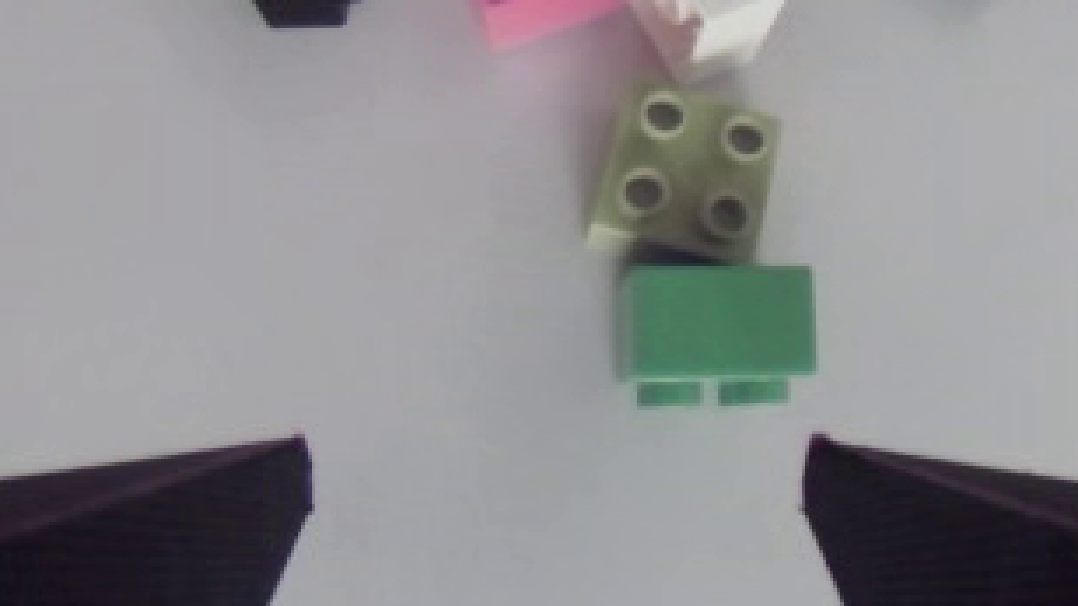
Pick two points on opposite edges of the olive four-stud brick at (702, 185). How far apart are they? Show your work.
Real span ≈ 3.1 cm
Edges: (606, 161), (765, 201)
Apparent span = √((765 - 606)² + (201 - 161)²) = 164 px
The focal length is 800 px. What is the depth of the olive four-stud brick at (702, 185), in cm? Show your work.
Distance = focal length × real span / apparent span = 800 × 3.1 / 164 = 15.1 cm
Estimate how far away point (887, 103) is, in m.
0.17
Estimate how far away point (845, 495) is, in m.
0.10
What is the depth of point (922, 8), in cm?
18.0
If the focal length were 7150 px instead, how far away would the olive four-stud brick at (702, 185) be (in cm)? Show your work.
Distance = focal length × real span / apparent span = 7150 × 3.1 / 164 = 135.2 cm
